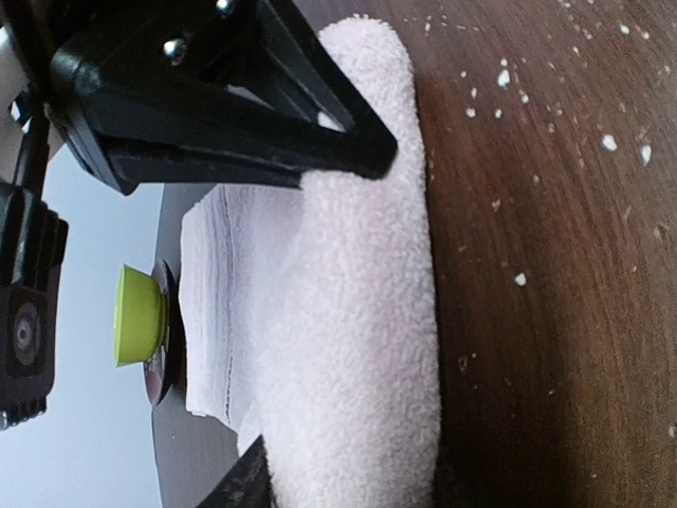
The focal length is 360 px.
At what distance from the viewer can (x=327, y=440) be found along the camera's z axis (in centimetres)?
6.8

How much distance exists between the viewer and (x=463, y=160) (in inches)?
3.98

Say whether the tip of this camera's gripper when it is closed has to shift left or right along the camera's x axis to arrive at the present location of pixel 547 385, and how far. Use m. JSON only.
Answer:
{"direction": "right", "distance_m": 0.047}

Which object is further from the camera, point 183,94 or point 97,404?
point 97,404

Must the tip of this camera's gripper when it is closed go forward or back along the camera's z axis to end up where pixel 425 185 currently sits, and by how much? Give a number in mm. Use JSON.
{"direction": "forward", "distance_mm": 18}

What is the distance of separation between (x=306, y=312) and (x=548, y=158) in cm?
7.3

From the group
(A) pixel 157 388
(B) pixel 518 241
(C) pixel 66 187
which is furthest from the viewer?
(C) pixel 66 187

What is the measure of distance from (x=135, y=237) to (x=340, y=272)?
52.2cm

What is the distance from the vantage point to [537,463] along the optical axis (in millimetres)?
70

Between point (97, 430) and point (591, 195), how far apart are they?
0.55m

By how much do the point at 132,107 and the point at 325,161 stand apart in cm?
4.7

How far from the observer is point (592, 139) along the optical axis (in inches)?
2.77

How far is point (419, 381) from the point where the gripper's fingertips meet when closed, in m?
0.03

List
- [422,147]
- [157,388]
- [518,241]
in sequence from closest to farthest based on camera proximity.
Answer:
[518,241], [422,147], [157,388]

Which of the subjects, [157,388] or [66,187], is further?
[66,187]

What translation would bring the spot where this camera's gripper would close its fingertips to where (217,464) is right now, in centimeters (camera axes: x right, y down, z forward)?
(-9.5, 9.0, 12.3)

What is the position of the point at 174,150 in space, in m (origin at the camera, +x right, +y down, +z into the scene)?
(-0.049, -0.032, 0.089)

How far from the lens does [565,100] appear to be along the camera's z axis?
76mm

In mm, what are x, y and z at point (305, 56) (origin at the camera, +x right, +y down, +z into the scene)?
(-12, -56, 85)

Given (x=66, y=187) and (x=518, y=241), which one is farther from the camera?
(x=66, y=187)

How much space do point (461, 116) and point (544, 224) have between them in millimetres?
46

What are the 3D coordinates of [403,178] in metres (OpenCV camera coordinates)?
(0.016, -0.024, 0.098)

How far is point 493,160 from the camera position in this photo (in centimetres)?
9.3

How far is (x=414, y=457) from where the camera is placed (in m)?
0.07

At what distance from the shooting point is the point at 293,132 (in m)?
0.08

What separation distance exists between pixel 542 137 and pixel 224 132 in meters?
0.08

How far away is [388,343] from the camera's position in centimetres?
8.1
